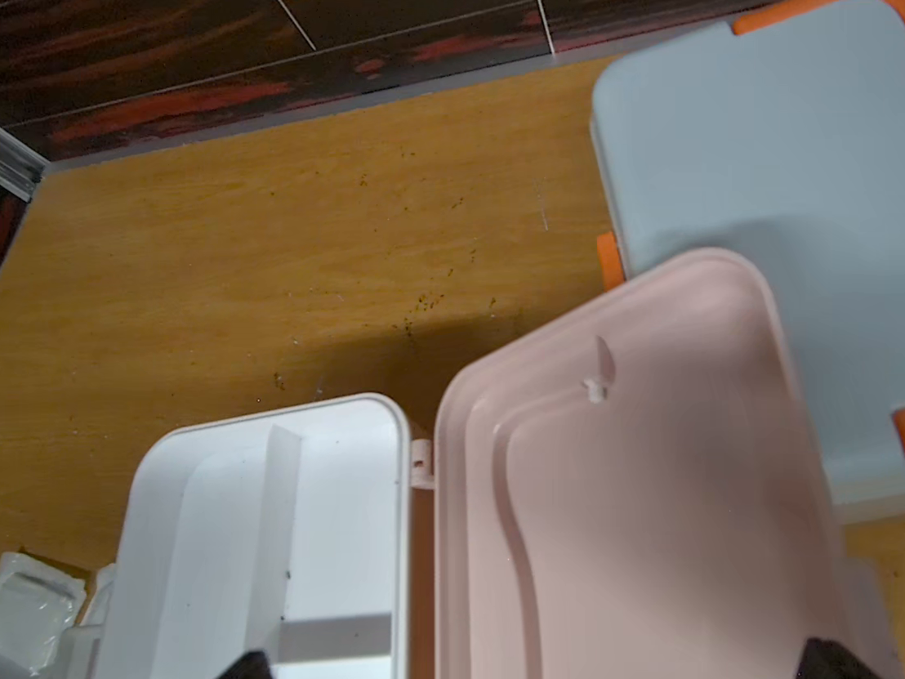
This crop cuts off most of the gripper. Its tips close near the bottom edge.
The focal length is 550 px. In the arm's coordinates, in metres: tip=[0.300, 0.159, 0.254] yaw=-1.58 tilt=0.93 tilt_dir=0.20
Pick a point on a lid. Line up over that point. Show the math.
Lid: at (626, 556)
Where the gripper would land: (614, 660)
Offset right in the picture ≈ 0.007 m
Offset up in the picture ≈ 0.031 m
Picture right, in the arm's axes = (cos(yaw), sin(yaw)) = (cos(-1.58), sin(-1.58)) = (-0.009, -1.000)
Picture up, in the arm's axes = (-sin(yaw), cos(yaw)) = (1.000, -0.009)
Move = offset right · picture right + offset up · picture up = 0.007 · (-0.009, -1.000) + 0.031 · (1.000, -0.009) = (0.031, -0.007) m
Target = tip + move = (0.300, 0.159) + (0.031, -0.007) = (0.331, 0.152) m
Length of the move = √(0.031² + (-0.007)²) = 0.032 m
Already lined up (within 0.02 m)? 0.032 ≥ 0.02, so no
